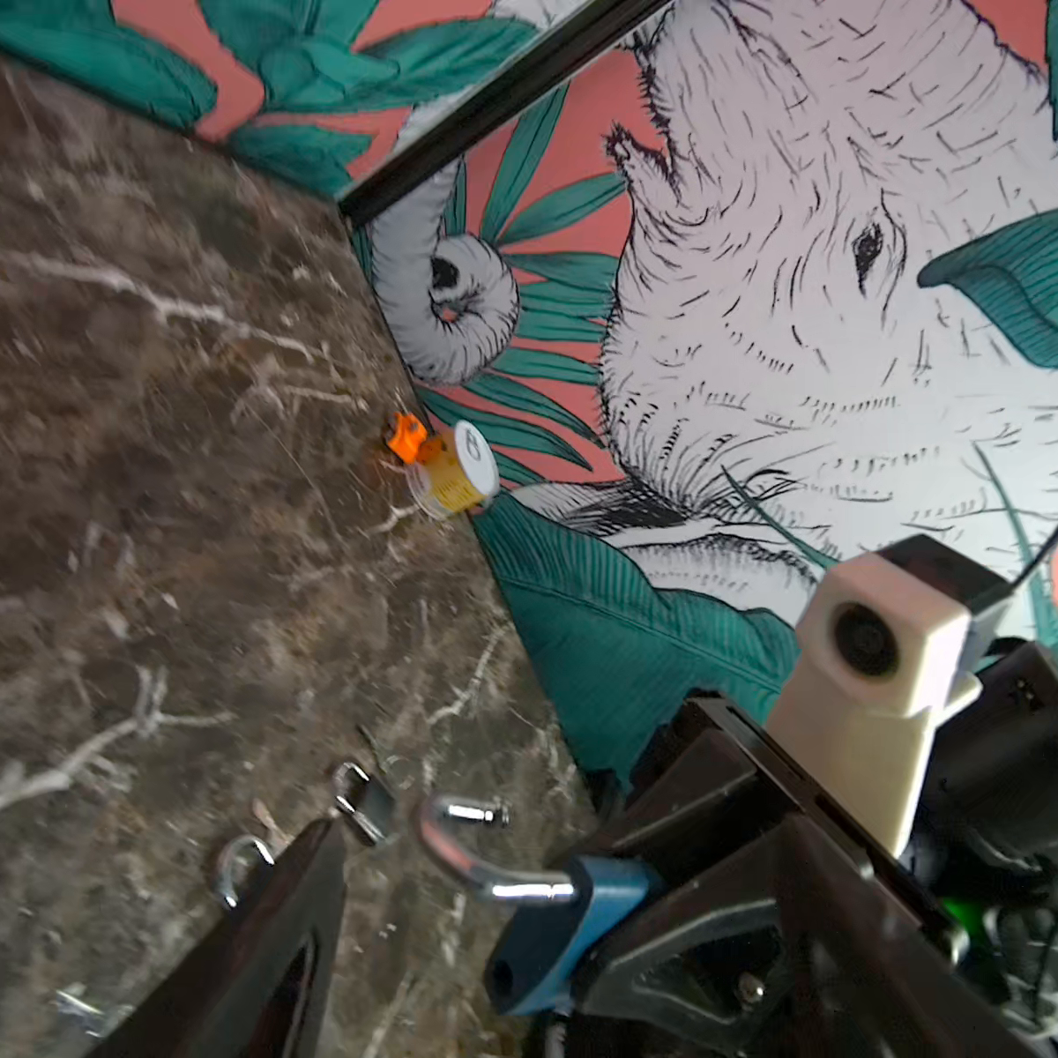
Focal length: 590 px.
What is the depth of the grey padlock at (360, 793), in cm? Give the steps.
Real span: about 5.4 cm
Opposite edges: (340, 765), (391, 835)
Apparent span = sqrt((391 - 340)^2 + (835 - 765)^2) = 87 px
Distance = focal length * real span / apparent span = 590 * 5.4 / 87 = 36.6 cm
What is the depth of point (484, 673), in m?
0.58
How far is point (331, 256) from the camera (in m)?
0.61
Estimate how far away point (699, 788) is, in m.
0.18
